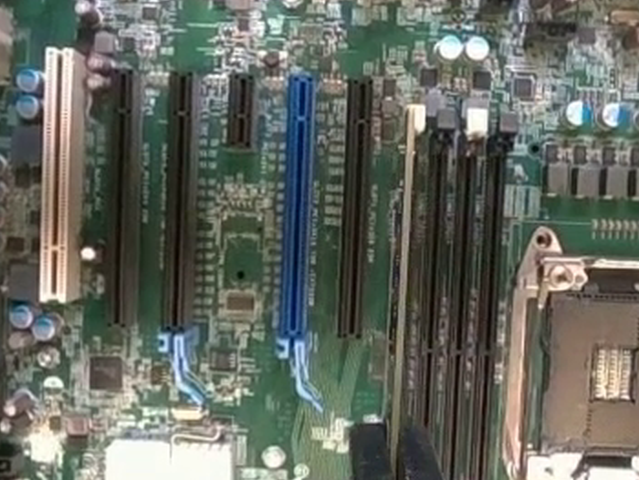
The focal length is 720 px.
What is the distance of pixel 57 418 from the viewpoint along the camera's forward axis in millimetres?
257

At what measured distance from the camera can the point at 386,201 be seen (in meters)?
0.253

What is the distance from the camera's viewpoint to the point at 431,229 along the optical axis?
25.0 cm

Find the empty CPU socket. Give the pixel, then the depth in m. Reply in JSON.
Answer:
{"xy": [612, 360], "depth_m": 0.254}

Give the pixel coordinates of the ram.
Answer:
(398, 274)

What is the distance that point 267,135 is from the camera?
253mm

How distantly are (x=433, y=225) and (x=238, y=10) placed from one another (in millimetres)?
101

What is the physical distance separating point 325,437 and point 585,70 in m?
0.159

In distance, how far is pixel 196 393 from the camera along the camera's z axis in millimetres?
241

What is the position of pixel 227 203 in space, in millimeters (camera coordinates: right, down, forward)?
(-32, -13, 254)

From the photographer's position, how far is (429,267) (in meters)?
0.251

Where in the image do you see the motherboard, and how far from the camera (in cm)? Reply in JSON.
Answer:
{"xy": [240, 256], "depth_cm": 25.4}

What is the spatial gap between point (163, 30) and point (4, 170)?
0.243ft

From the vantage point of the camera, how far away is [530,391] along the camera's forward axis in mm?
255

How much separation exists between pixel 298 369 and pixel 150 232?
7.1cm

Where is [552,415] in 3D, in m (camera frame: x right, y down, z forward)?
(0.083, 0.063, 0.255)

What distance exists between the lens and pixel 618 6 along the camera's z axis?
25.0 centimetres
